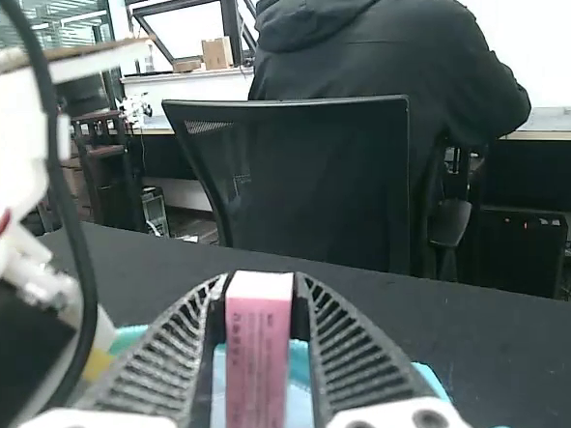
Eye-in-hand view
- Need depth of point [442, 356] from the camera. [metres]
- Maybe 0.322 m.
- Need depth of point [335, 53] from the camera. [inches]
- Point [335, 53] sits about 29.4 in away.
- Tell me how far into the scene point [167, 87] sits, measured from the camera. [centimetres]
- Roughly 261.9 cm from the viewpoint.
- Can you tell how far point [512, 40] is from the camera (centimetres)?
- 161.5 cm.
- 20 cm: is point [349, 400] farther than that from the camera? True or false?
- false
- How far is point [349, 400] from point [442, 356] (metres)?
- Approximately 0.271 m.
